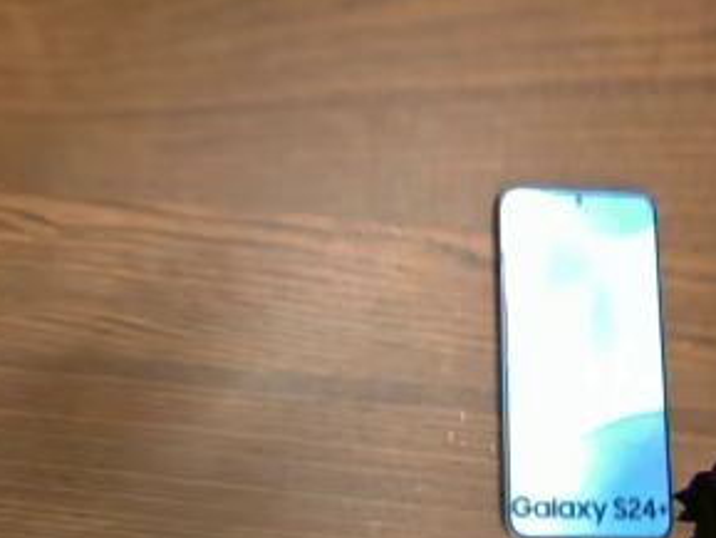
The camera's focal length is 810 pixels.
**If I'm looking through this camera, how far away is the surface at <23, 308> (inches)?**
It's 13.9 inches away.

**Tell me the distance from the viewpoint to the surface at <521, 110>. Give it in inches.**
Depth: 15.8 inches.

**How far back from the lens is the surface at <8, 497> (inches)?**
It's roughly 13.5 inches from the lens.

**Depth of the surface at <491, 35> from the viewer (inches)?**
15.9 inches or so.

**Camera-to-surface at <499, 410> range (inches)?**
Somewhere near 15.0 inches.

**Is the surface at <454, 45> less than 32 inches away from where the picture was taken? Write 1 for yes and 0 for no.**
1

